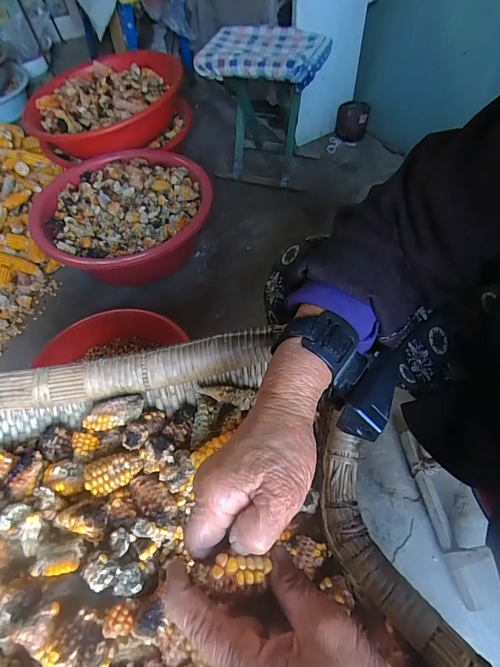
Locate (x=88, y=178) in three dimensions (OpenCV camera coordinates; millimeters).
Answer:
(-446, -427, 1003)

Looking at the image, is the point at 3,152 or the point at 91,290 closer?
the point at 91,290

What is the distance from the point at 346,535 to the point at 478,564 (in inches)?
17.62

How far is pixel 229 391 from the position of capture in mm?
367

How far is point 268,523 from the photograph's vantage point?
0.193 m

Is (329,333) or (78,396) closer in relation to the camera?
(329,333)

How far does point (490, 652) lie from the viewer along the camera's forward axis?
0.540 meters

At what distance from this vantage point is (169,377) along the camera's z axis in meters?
0.373

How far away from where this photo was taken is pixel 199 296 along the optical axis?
3.089 feet

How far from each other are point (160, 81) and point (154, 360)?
1251 millimetres

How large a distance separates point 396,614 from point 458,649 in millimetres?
36

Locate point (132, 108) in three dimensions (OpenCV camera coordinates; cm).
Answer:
(-36.5, -69.8, 112.9)

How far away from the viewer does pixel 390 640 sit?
25.3cm

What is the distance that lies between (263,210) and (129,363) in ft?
2.795

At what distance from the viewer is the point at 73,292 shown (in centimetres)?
98.5

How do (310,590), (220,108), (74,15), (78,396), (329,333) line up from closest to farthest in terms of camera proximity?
(310,590), (329,333), (78,396), (220,108), (74,15)

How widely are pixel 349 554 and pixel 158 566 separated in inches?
6.83

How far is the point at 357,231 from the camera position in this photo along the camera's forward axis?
29.7 cm

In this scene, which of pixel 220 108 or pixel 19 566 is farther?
pixel 220 108

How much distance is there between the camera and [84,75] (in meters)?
1.239

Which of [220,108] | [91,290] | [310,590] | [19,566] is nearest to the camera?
[310,590]

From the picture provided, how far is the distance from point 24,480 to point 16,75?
6.524 feet

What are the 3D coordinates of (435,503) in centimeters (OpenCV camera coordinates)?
(32.1, 29.3, 62.9)
